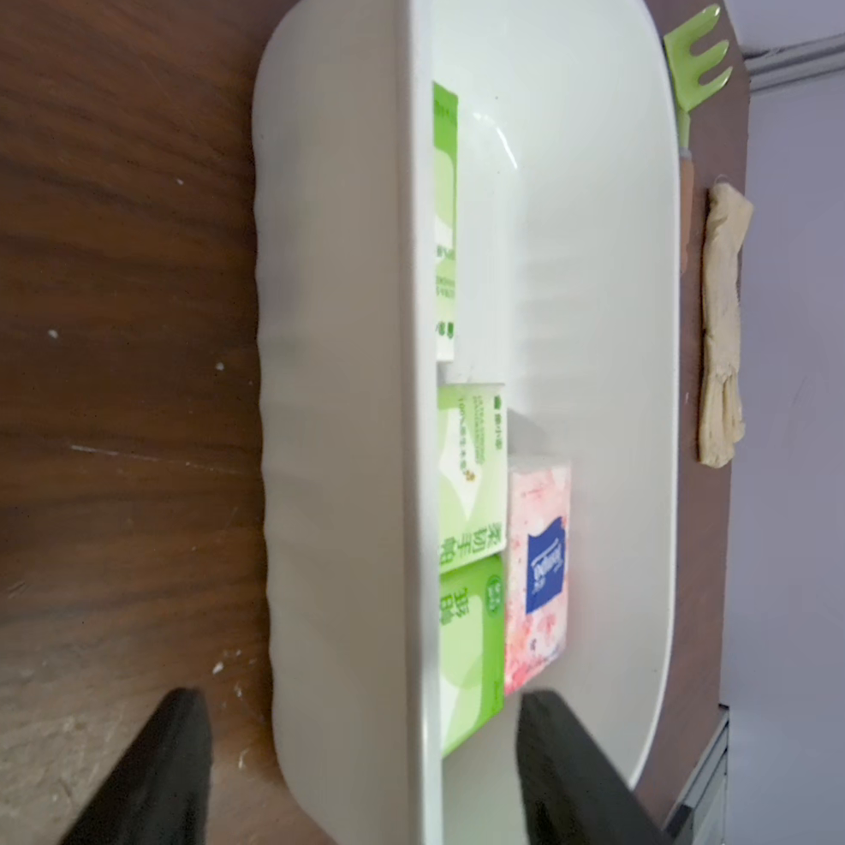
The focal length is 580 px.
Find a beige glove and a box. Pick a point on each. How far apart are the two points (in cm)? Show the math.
Beige glove: at (728, 208), depth ~ 55.0 cm
Box: at (472, 454), depth ~ 17.4 cm
Gap in the image plane ~ 34.9 cm
Depth gap = 55.0 - 17.4 = 37.6 cm
Total distance = sqrt(gap in the image plane**2 + depth gap**2) = sqrt(34.9**2 + 37.6**2) = 51.3 cm
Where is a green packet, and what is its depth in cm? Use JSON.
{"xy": [472, 590], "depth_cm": 17.8}
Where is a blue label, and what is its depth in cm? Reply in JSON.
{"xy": [545, 547], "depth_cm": 21.3}
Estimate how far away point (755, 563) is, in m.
0.662
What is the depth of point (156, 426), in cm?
13.4
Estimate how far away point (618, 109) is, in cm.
21.2
